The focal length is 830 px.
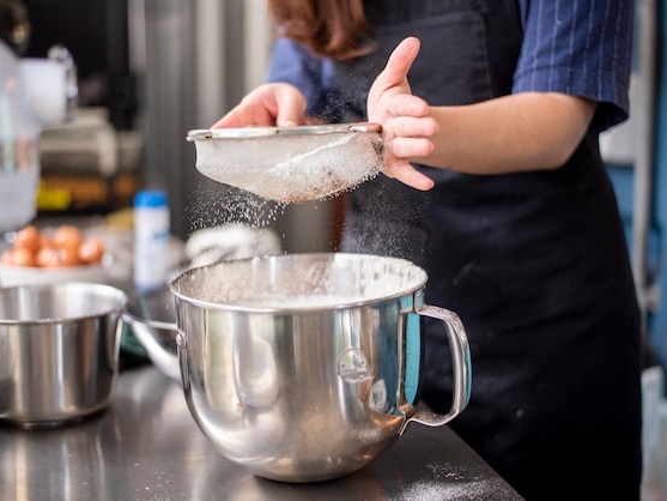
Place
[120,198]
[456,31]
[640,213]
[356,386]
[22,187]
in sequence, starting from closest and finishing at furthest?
[356,386] → [456,31] → [22,187] → [640,213] → [120,198]

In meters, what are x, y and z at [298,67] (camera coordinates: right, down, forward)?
(-0.06, -0.30, 1.38)

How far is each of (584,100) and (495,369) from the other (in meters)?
0.44

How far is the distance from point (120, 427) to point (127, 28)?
253cm

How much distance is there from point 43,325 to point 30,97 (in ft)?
2.53

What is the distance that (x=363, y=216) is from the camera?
0.95 m

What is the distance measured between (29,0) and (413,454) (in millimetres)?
2589

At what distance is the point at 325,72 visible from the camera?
1.03 m

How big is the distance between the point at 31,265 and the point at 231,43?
1.87m

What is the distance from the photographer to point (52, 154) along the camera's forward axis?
10.8ft

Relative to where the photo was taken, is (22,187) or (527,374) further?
(22,187)

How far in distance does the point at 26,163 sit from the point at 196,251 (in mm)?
461

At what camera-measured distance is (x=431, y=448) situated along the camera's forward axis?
3.28ft

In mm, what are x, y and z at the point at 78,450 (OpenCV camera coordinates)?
(-315, 246, 1015)

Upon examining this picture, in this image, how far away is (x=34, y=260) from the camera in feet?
5.98

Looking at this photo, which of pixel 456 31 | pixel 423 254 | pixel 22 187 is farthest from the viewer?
pixel 22 187

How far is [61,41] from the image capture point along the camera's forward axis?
3.10 metres

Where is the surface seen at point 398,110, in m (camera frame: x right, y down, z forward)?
(0.07, -0.15, 0.88)

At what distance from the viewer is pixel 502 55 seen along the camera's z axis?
1.30 meters

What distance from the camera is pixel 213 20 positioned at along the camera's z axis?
11.3ft

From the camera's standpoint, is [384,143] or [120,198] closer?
[384,143]

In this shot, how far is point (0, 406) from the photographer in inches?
41.8

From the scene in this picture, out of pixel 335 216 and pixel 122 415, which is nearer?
pixel 335 216
